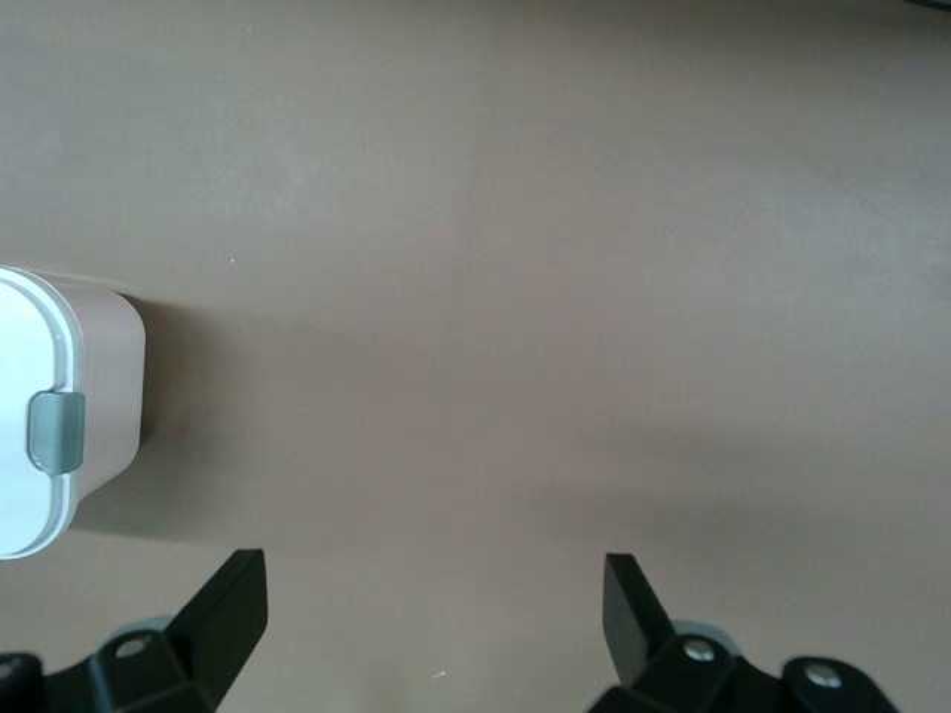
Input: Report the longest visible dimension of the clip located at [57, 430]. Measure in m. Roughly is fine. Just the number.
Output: 0.07
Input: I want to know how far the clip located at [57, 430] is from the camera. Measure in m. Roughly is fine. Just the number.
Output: 0.44
